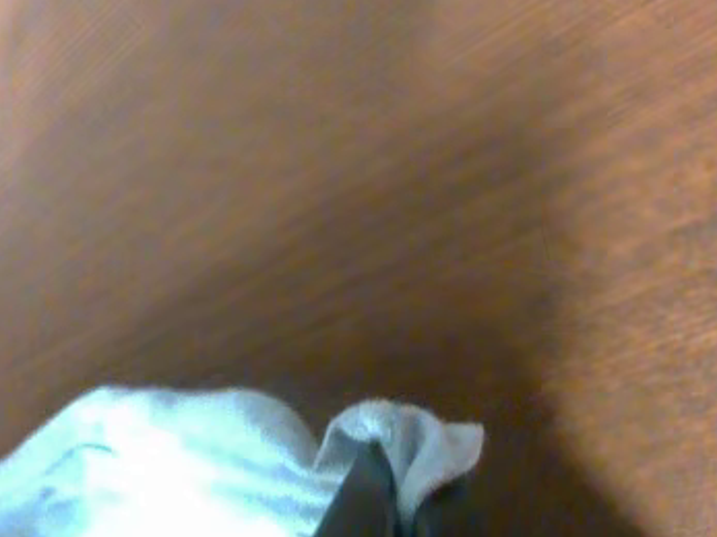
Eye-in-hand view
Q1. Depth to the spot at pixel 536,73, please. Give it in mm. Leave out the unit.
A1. 140

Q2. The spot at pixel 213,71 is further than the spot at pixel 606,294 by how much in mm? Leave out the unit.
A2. 54

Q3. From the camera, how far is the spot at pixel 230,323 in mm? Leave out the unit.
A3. 193

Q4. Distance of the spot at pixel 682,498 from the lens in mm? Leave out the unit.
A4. 131

